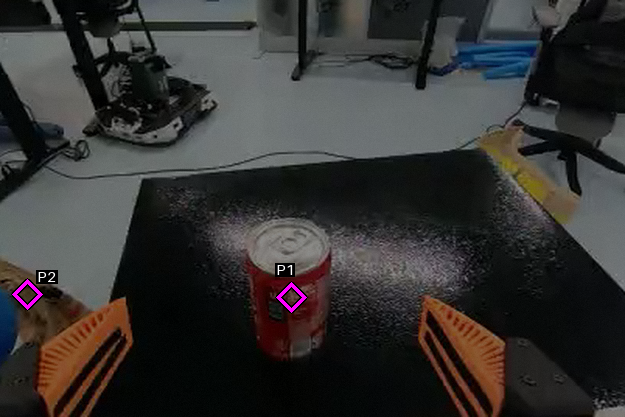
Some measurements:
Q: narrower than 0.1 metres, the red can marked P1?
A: Yes
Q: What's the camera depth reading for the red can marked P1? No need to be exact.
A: 0.24 metres
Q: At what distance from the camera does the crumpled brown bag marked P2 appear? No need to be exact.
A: 1.00 metres
